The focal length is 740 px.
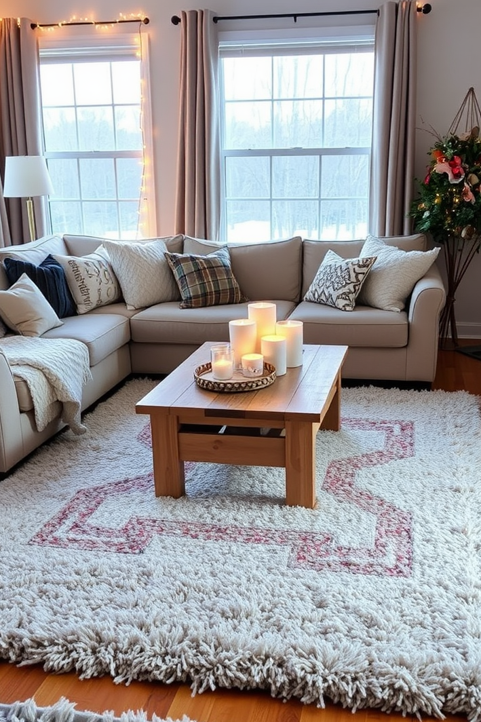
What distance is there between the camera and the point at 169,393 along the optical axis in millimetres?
2909

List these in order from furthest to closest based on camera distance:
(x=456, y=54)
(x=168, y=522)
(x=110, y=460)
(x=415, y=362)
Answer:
(x=456, y=54), (x=415, y=362), (x=110, y=460), (x=168, y=522)

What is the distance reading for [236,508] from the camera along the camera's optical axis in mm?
2799

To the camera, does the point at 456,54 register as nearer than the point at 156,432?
No

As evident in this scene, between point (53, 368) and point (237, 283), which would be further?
point (237, 283)

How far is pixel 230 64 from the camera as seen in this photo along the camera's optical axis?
5326 mm

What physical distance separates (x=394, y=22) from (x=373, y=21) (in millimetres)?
165

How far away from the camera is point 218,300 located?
4625 mm

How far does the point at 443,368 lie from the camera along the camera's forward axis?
4.74 metres

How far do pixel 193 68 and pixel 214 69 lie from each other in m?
0.14

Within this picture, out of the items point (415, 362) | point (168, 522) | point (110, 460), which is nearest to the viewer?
point (168, 522)

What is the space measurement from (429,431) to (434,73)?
109 inches

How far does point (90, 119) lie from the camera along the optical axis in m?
5.59

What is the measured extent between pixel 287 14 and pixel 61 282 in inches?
96.3

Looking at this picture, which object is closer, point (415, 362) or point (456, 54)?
point (415, 362)

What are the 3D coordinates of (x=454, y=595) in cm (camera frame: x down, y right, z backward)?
(70, 64, -221)

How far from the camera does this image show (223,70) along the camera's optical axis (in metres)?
5.34

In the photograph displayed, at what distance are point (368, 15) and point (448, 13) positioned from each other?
1.68 feet

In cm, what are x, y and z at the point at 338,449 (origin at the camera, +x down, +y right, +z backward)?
(40, 44, -335)

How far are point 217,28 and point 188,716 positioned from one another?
4656mm

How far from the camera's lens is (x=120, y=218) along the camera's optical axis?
572 centimetres

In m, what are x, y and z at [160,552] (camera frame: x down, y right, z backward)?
(0.65, -0.27, -2.49)

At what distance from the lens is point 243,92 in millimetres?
5363
